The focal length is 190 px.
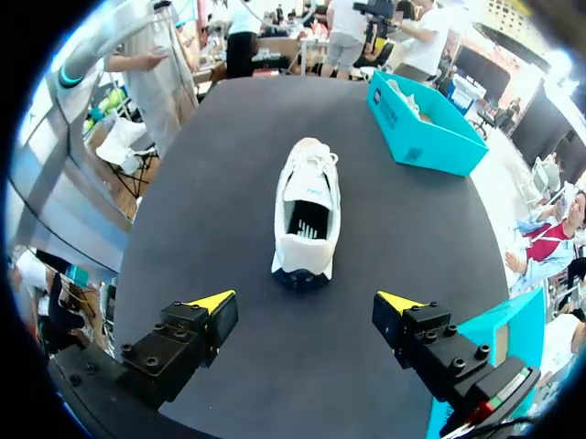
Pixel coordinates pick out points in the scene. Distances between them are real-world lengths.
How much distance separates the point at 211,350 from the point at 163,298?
29.0 centimetres

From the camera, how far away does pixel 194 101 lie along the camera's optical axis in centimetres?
75.8

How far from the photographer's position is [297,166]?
28.8cm

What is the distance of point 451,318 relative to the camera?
26.6cm

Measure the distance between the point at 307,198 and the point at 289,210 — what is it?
0.114 ft

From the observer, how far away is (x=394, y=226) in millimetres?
355

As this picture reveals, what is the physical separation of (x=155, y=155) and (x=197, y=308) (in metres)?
1.558

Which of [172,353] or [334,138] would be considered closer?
[172,353]

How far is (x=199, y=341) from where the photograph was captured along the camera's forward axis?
0.205 feet

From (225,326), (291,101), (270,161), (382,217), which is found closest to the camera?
(225,326)

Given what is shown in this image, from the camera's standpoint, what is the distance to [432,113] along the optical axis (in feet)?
1.889

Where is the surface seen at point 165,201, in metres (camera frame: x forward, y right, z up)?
(0.352, -0.321, 0.053)

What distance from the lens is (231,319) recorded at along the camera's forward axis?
102 millimetres

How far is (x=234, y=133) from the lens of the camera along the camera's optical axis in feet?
1.522

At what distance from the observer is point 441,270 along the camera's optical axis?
31.5 centimetres

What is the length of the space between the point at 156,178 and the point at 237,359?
1.521 ft

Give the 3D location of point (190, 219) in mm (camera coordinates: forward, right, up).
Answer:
(336, -230, 10)

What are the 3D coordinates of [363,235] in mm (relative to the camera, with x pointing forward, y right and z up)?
(342, 105, -19)

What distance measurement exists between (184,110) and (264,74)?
1.299 meters

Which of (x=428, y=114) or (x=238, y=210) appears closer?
(x=238, y=210)

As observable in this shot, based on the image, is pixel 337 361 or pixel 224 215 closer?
pixel 337 361

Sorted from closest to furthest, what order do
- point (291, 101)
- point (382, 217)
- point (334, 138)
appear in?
point (382, 217)
point (334, 138)
point (291, 101)

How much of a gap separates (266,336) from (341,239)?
0.206 metres
